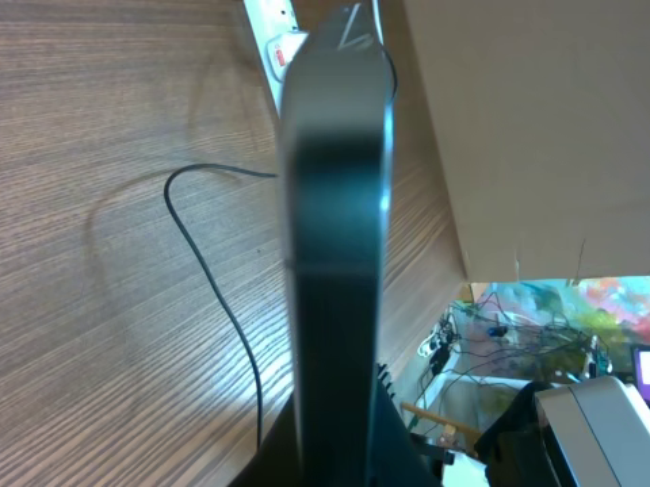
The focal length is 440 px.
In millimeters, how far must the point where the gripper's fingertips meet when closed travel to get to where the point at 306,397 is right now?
40

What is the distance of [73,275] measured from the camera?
0.350m

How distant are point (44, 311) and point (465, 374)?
7.943ft

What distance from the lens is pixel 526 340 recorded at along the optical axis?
226.2cm

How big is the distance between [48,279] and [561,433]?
35.1 cm

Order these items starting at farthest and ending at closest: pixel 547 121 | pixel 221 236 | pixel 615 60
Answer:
pixel 547 121 > pixel 615 60 > pixel 221 236

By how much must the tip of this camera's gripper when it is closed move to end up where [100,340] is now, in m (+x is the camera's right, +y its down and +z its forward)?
(-0.184, 0.045, 0.267)

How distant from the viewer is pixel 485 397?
7.744 feet

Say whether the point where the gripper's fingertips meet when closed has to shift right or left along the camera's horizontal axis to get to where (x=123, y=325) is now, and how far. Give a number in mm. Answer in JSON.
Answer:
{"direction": "left", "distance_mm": 172}

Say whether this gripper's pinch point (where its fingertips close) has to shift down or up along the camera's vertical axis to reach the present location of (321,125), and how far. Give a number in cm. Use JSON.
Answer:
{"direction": "up", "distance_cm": 4.6}

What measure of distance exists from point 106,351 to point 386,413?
35.2cm

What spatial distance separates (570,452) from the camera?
0.113 m

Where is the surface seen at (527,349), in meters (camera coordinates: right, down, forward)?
(1.065, 0.559, 2.259)

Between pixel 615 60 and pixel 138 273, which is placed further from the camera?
pixel 615 60

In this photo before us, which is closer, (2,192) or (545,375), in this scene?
(2,192)

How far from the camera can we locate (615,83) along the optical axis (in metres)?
0.648

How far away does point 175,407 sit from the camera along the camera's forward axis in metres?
0.408

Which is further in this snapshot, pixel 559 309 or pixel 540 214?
pixel 559 309

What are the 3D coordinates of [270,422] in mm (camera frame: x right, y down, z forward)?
(-61, 202, 494)

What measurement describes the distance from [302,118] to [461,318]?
2546 mm

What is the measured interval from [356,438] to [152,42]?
17.52 inches

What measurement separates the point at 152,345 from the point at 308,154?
39.6 centimetres

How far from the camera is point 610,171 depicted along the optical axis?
703mm

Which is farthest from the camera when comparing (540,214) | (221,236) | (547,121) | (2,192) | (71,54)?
(540,214)

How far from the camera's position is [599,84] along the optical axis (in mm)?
661

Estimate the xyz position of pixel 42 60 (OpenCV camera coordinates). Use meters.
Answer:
(-0.217, -0.141, 0.343)

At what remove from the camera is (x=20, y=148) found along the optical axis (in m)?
0.328
